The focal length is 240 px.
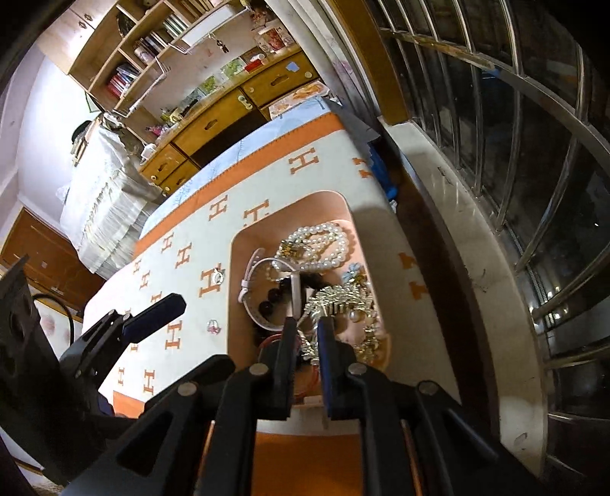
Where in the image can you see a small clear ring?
(217, 276)

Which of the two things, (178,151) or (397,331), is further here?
(178,151)

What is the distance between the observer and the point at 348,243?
0.710ft

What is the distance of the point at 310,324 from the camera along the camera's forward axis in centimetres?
18.4

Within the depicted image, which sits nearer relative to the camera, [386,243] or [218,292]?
[386,243]

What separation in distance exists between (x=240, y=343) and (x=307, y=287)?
0.259 ft

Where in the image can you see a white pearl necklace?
[324,244]

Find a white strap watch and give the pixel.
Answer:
(259, 289)

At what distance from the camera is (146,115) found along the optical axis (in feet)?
3.78

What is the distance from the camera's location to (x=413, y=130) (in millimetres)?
727

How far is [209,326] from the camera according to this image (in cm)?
27.0

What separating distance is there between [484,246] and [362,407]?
574mm

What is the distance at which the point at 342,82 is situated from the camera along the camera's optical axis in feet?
2.74

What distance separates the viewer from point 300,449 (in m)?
0.15

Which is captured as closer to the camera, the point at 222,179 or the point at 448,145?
the point at 222,179

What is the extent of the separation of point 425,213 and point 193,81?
1.64m

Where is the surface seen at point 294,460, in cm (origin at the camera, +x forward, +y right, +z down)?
(15.0, -1.0, 17.3)

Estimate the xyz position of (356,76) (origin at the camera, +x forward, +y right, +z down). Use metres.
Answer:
(0.780, 0.224, -0.832)

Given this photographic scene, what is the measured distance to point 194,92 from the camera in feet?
3.80

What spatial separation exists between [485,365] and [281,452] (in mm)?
495
